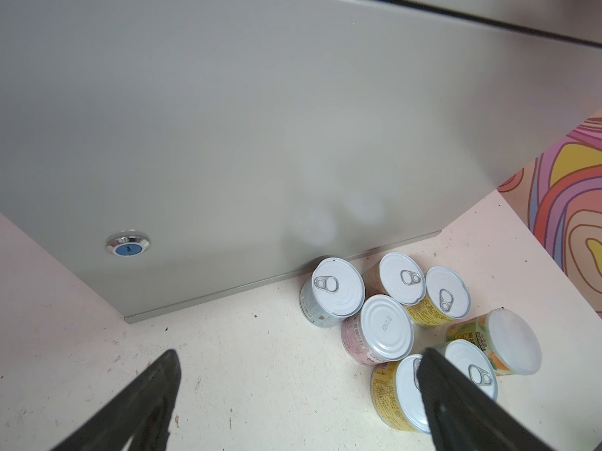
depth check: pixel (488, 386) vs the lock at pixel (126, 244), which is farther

Pixel (488, 386) is farther.

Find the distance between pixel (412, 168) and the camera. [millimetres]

It's roughly 243 mm from the lens.

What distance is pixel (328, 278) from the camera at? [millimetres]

I'd say 338 mm.

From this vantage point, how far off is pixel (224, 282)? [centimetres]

That's 31.3 cm.

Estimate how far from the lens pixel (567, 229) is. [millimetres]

Somewhere near 594 mm.

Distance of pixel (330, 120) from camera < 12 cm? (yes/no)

no

